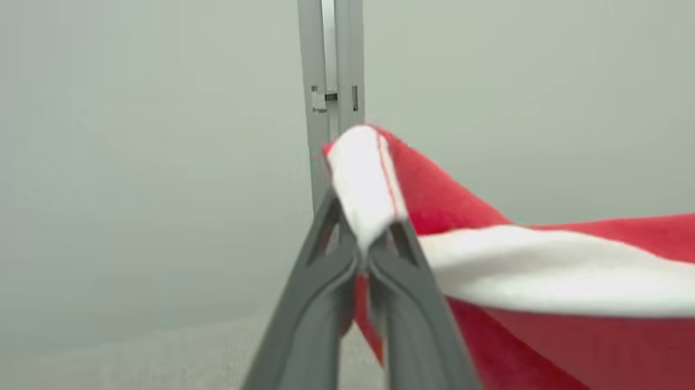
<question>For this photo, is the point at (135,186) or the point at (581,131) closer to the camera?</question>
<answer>The point at (135,186).</answer>
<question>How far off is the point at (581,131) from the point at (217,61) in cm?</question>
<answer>57.4cm.</answer>
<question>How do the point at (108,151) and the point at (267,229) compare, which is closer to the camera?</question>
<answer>The point at (108,151).</answer>
